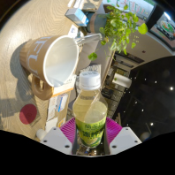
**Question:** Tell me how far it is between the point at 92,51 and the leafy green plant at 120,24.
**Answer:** 38.1 inches

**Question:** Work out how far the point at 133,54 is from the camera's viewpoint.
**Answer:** 102.2 inches

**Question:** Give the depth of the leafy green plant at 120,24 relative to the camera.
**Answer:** 8.2 inches

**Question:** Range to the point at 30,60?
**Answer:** 3.5 inches

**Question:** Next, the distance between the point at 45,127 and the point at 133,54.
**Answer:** 138.9 inches

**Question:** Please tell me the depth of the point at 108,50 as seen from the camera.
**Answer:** 46.5 inches

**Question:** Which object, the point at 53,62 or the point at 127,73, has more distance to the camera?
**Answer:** the point at 127,73

